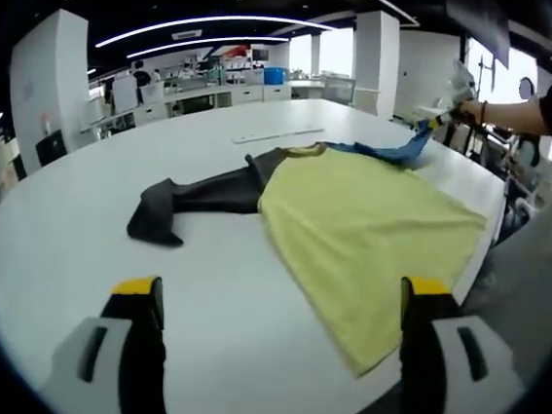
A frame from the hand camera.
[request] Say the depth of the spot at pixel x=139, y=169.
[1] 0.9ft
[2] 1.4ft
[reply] [2] 1.4ft
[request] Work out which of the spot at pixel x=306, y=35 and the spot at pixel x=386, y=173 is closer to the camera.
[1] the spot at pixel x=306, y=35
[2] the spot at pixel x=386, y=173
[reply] [2] the spot at pixel x=386, y=173
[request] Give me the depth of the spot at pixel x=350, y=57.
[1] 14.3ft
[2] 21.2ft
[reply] [1] 14.3ft
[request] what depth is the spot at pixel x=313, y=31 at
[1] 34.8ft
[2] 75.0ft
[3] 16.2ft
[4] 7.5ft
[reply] [3] 16.2ft
